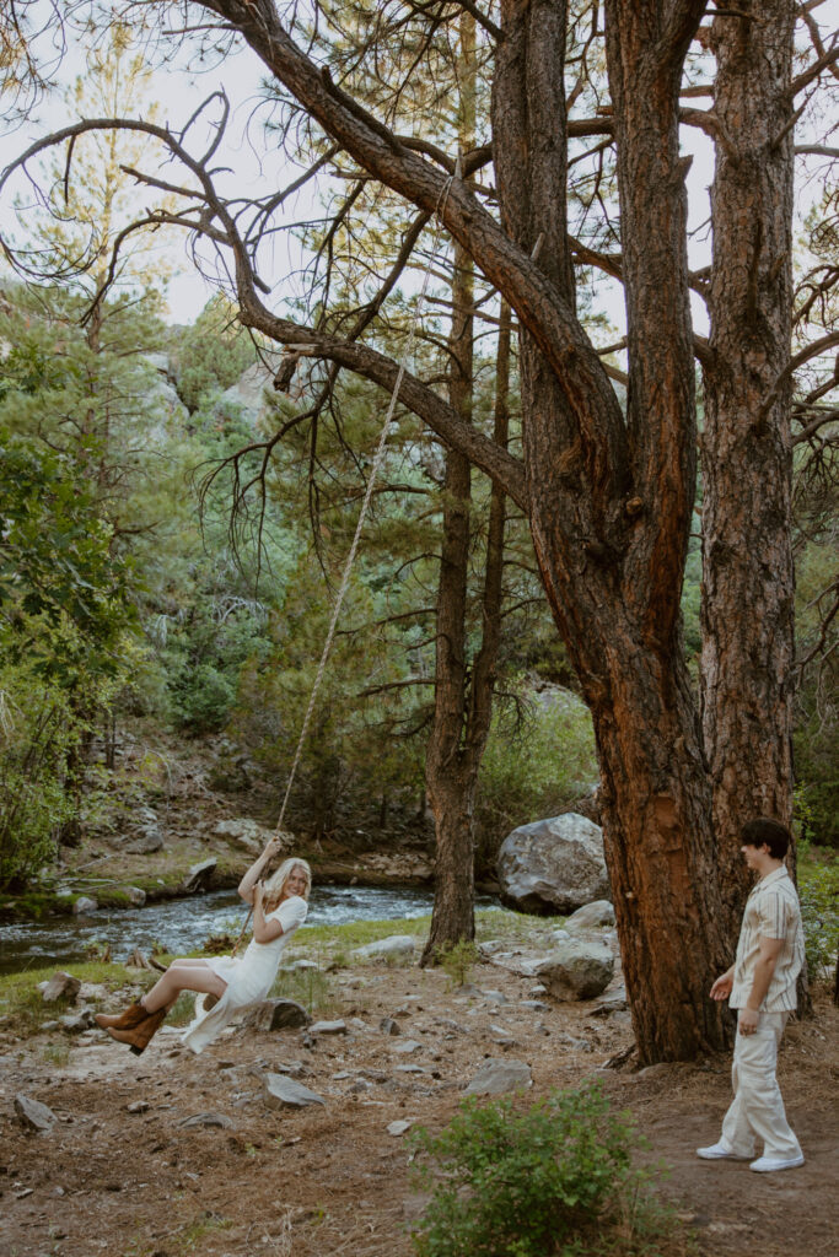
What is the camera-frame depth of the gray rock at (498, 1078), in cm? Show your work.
Edges: (468, 1083), (532, 1082)
Physical span across the view ≈ 34.7 cm
Span in pixels = √((532 - 468)² + (1083 - 1082)²) = 64 px
Focal length ≈ 980 px
Depth = focal length · physical span / span in pixels = 980 · 34.7 / 64 = 531.3 cm
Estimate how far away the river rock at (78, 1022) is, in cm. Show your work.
Edges: (60, 1027), (93, 1016)
Physical span across the view ≈ 26.7 cm
Span in pixels = √((93 - 60)² + (1027 - 1016)²) = 35 px
Depth = focal length · physical span / span in pixels = 980 · 26.7 / 35 = 747.6 cm
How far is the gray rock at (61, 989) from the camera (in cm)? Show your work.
Edges: (43, 987), (80, 987)
Physical span across the view ≈ 31.0 cm
Span in pixels = 80 - 43 = 37 px
Depth = focal length · physical span / span in pixels = 980 · 31.0 / 37 = 821.1 cm
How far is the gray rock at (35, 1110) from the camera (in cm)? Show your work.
Edges: (13, 1103), (56, 1122)
Physical span across the view ≈ 24.7 cm
Span in pixels = √((56 - 13)² + (1122 - 1103)²) = 47 px
Depth = focal length · physical span / span in pixels = 980 · 24.7 / 47 = 515.0 cm
